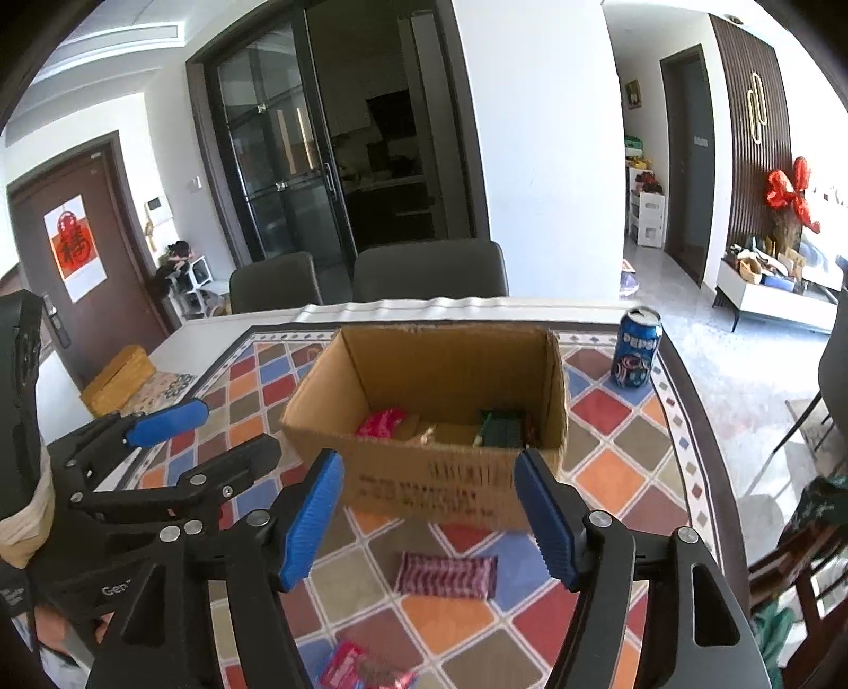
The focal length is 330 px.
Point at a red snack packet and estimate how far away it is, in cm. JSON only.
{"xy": [425, 575], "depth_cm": 26.2}
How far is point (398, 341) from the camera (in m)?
0.345
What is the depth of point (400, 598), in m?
0.252
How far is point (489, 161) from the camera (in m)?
1.097
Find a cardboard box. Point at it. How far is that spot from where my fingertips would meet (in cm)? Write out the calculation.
Where the fingertips would meet: at (431, 455), depth ~ 12.9 cm
Cardboard box: at (445, 374), depth ~ 35.8 cm
Forward = object depth - fingertip depth = 35.8 - 12.9 = 22.9 cm
Right of the fingertips ~ 1.8 cm
Down from the fingertips ~ -2.6 cm
Distance = sqrt(forward**2 + right**2 + down**2) = sqrt(22.9**2 + 1.8**2 + (-2.6)**2) = 23.1 cm
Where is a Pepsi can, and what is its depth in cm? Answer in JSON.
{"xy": [640, 331], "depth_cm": 35.0}
